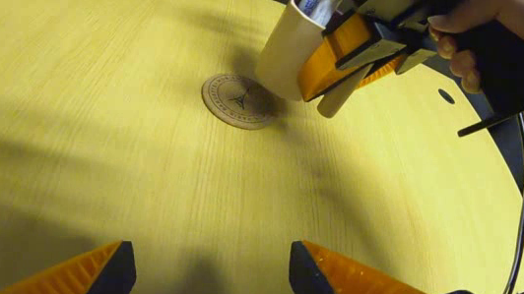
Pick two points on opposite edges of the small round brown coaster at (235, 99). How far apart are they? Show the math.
Actual size ≈ 10.0 cm
Edge pixels: (202, 89), (281, 115)
Apparent size = √((281 - 202)² + (115 - 89)²) = 83 px
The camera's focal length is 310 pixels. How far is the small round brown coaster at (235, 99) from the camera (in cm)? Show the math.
Distance from the camera = focal length · actual size / apparent size = 310 · 10.0 / 83 = 37.3 cm
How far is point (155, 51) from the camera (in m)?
0.39
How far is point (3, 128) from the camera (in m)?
0.24
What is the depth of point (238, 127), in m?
0.34
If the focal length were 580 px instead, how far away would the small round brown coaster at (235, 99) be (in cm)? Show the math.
Distance from the camera = focal length · actual size / apparent size = 580 · 10.0 / 83 = 69.9 cm
